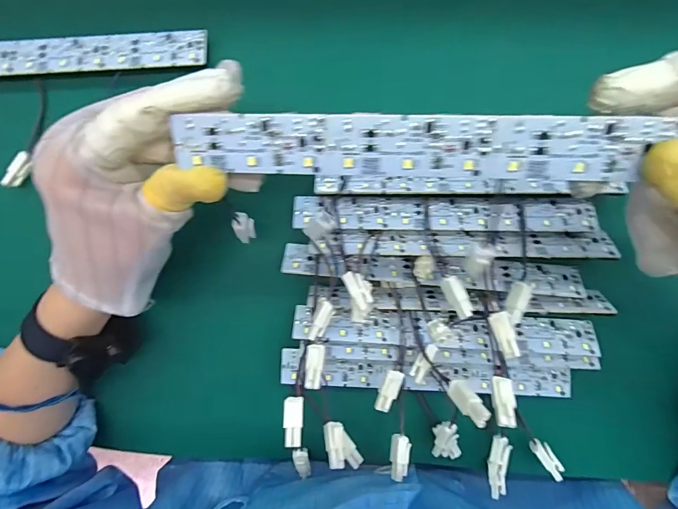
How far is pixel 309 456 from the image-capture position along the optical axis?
288 millimetres

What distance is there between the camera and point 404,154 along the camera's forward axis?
159 mm

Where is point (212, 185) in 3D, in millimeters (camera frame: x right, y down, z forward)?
(-52, -28, 161)

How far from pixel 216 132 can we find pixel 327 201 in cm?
11.5

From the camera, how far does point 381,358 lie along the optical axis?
0.27 m

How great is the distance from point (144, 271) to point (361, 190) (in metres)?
0.14

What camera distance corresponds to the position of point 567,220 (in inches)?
10.17

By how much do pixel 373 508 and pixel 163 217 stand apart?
17.0 cm

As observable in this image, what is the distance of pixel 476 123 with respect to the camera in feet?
0.50

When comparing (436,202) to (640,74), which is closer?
(640,74)

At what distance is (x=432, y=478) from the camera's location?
287 mm

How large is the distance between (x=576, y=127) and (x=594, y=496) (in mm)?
277

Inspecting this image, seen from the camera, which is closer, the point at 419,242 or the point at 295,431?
the point at 295,431

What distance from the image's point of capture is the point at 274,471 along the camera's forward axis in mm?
308

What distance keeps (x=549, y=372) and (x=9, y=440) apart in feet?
1.14

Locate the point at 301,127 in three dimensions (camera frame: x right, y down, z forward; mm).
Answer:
(-15, -50, 156)

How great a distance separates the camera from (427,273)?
0.815 feet

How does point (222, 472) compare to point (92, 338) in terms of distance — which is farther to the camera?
point (222, 472)

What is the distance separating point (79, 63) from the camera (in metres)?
0.26

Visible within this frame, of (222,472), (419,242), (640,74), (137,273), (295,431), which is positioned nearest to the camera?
(640,74)

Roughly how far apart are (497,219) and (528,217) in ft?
0.06

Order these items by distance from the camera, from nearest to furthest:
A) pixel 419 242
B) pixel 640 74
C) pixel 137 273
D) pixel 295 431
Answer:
pixel 640 74 < pixel 137 273 < pixel 295 431 < pixel 419 242

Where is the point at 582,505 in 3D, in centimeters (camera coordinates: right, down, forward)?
(17.2, 17.8, 28.8)
